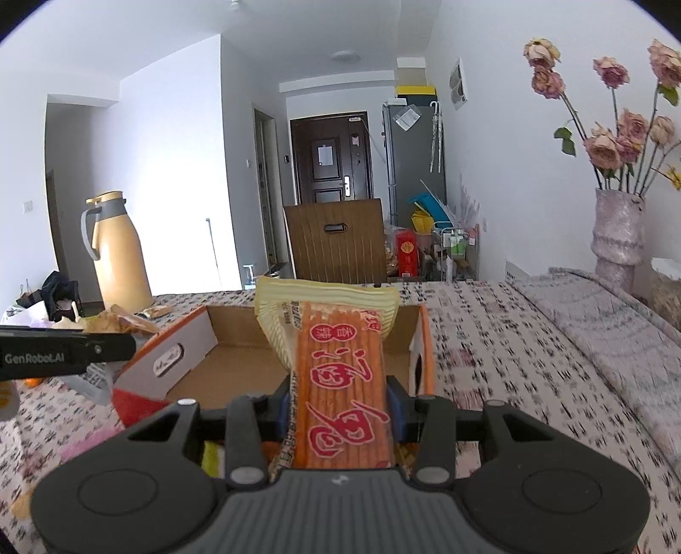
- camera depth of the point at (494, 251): 162.1 centimetres
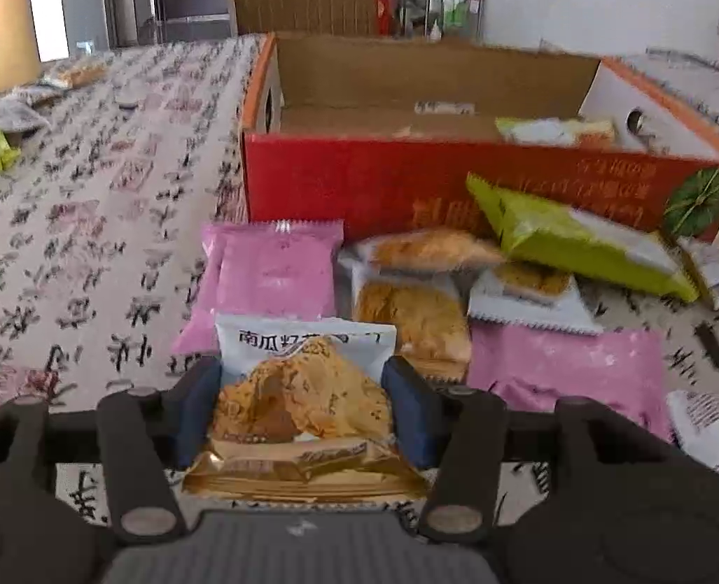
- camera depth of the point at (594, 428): 9.1 centimetres
